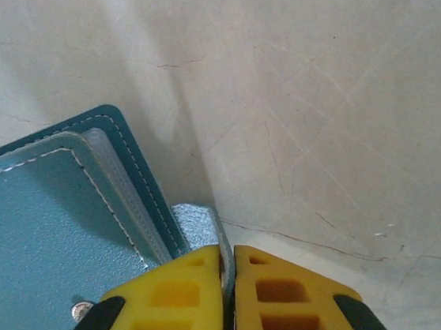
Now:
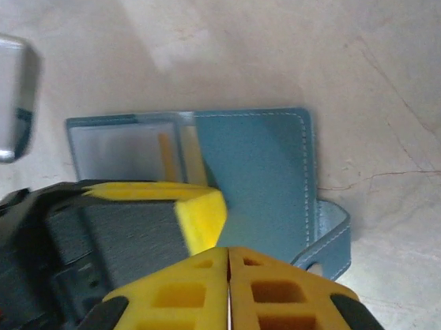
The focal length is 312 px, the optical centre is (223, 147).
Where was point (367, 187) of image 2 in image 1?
[408, 267]
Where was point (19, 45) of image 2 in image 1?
out of view
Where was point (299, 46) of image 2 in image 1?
[369, 39]
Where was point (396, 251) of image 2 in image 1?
out of view
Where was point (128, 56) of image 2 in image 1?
out of view
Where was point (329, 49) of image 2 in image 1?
[419, 56]
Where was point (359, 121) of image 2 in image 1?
[428, 179]
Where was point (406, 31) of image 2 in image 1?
out of view
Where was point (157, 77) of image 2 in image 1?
[115, 28]
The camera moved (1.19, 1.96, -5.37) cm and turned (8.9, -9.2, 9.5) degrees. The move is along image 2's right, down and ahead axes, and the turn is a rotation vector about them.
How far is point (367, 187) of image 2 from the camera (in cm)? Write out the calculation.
Same point in image 1: (408, 267)
Lens distortion: small
Without the rotation = (408, 267) rotated by (-8.9, 9.2, -9.5) degrees = (528, 302)
Parallax in x = 528 − 367 = 161 px
Pixels from centre = 528 − 223 = 305 px
Depth = (focal length × move right − pixels from centre × move ahead) / parallax = (312 × 1.19 − 305 × (-5.37)) / 161 = (371.28 − (-1637.85)) / 161 = 2009.13 / 161 = 12.5 cm
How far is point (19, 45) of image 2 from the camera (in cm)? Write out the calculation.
Same point in image 1: out of view, so can't triangulate
Depth by eye ≈ 10.4 cm
